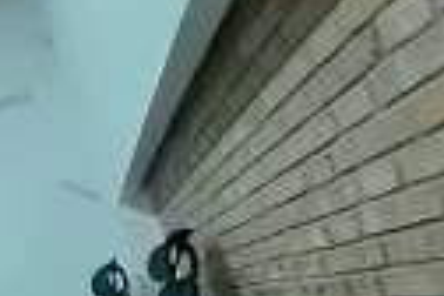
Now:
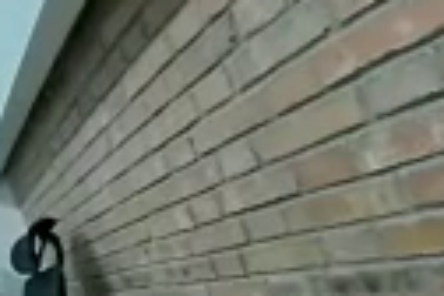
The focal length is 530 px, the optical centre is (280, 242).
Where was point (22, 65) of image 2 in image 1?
[161, 80]
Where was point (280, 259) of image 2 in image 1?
[421, 284]
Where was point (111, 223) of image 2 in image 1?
[245, 237]
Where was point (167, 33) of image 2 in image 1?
[307, 46]
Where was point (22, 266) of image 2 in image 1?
[158, 274]
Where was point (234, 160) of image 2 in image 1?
[376, 179]
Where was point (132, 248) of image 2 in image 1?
[265, 263]
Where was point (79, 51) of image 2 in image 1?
[217, 65]
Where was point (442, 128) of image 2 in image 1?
out of view
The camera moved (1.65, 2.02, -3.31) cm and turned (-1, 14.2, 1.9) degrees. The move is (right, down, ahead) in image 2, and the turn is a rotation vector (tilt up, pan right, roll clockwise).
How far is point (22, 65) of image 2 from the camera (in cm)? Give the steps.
Same point in image 1: (161, 80)
Lens distortion: too large to triangulate
Depth by eye ≈ 109.8 cm
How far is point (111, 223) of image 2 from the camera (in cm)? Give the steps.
Same point in image 1: (245, 237)
Lens distortion: too large to triangulate
Depth by eye ≈ 143.3 cm
